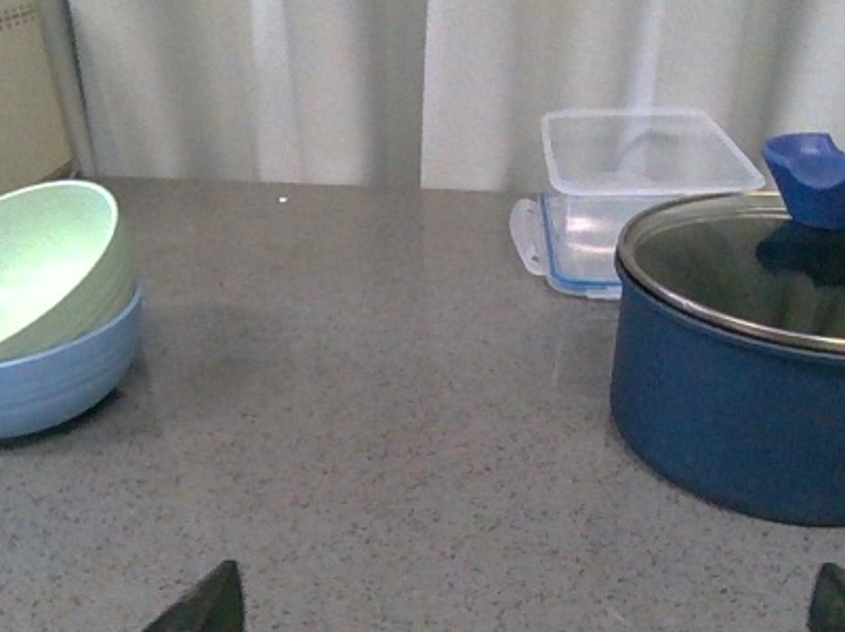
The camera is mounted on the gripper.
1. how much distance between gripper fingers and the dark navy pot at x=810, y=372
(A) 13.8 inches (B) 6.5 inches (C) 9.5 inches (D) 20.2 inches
C
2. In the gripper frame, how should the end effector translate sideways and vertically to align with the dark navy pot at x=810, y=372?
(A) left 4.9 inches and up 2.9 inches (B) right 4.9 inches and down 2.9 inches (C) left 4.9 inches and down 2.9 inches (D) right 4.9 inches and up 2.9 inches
B
